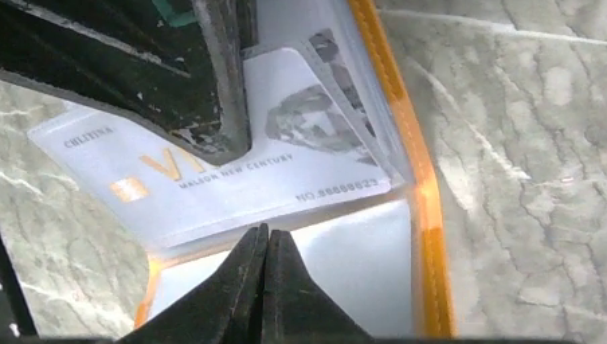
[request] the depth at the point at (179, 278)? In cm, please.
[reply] 17.8
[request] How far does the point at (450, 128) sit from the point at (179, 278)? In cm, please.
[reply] 9.2
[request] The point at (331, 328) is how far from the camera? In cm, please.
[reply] 8.3
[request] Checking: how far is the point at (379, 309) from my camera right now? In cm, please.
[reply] 15.2
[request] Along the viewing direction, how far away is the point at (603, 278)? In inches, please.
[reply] 6.5
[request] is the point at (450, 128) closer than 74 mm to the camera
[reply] no
